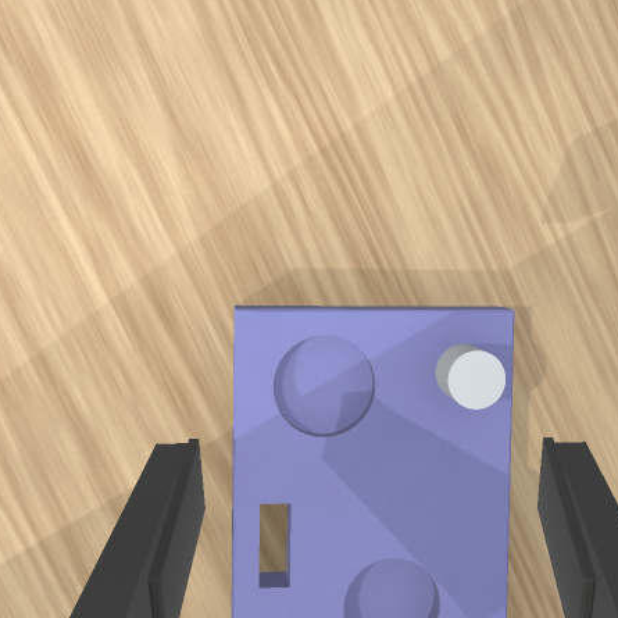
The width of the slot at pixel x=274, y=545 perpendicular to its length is 0.3 in.
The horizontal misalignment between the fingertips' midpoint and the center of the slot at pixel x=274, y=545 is 1.3 in.
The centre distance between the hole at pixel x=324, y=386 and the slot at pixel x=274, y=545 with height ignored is 1.5 in.
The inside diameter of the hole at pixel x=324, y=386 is 0.9 in.
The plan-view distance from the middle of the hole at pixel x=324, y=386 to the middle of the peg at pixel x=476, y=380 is 1.3 in.
